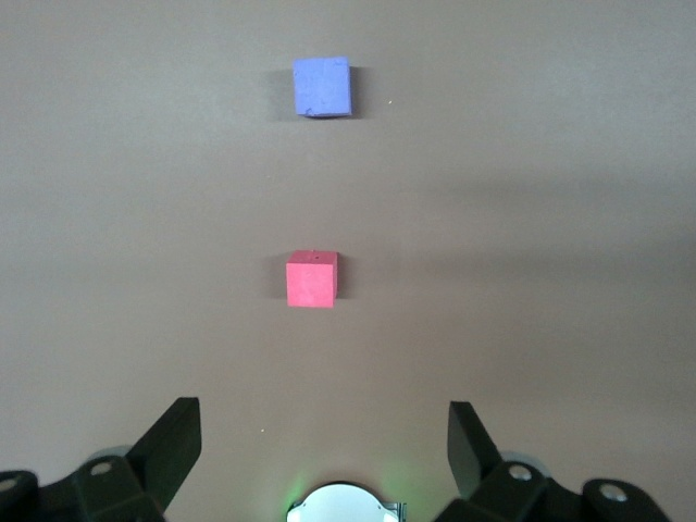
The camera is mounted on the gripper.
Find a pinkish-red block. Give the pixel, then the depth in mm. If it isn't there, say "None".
x=311, y=280, 538 mm
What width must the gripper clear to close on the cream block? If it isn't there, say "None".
None
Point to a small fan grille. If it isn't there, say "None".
None
